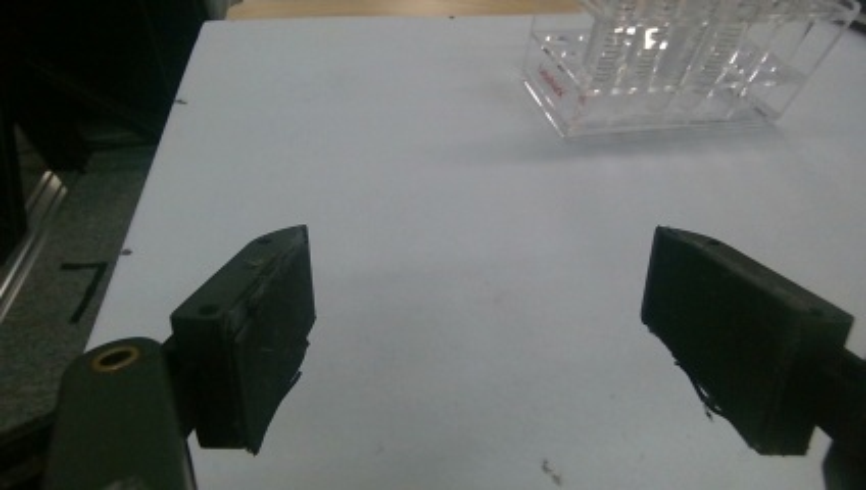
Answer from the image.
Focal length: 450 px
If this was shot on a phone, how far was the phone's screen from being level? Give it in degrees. 43
